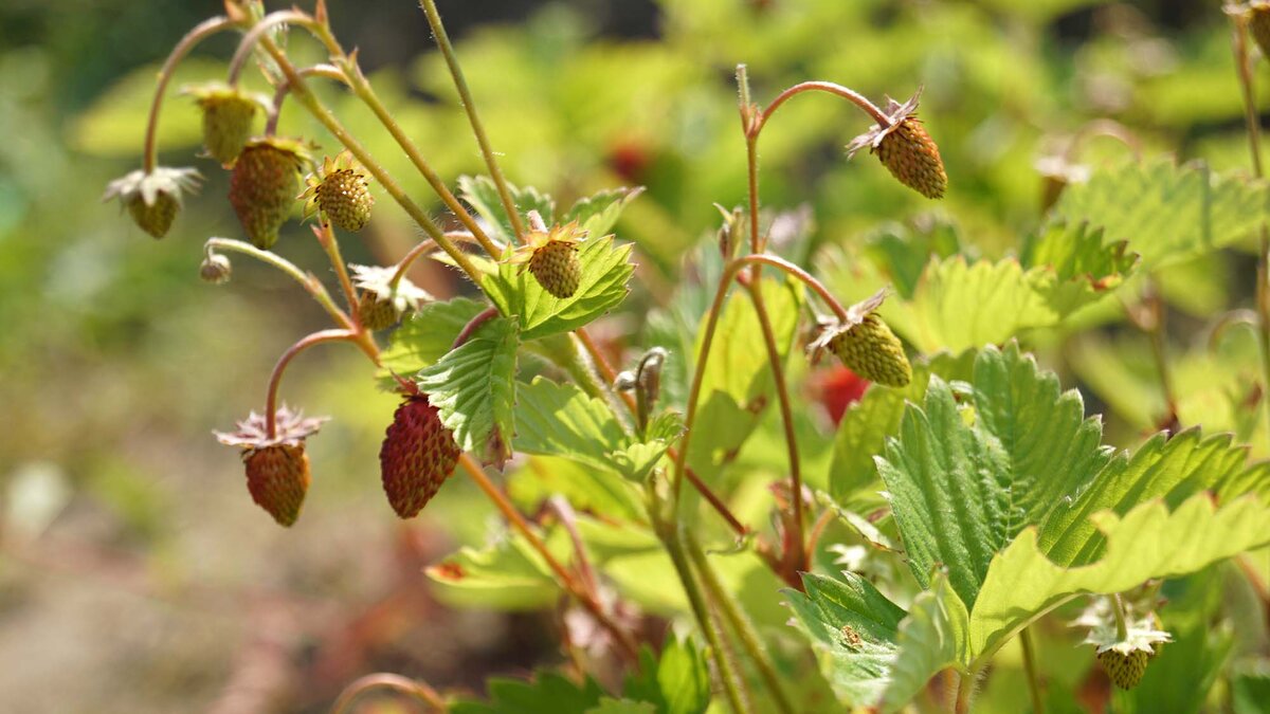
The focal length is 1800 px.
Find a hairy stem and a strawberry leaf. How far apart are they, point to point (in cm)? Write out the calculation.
Hairy stem: pixel (790, 435), depth ≈ 23.1 cm
Strawberry leaf: pixel (572, 308), depth ≈ 21.3 cm
Offset across the image ≈ 3.2 cm
Depth offset = 23.1 - 21.3 = 1.8 cm
Straight-line distance = sqrt(offset across the image^2 + depth offset^2) = sqrt(3.2^2 + 1.8^2) = 3.7 cm
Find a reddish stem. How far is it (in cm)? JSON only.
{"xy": [284, 367], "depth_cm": 21.6}
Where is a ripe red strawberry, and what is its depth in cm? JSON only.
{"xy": [415, 456], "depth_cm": 21.0}
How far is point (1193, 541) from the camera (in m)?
0.188
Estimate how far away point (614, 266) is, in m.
0.212
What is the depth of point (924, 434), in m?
0.215
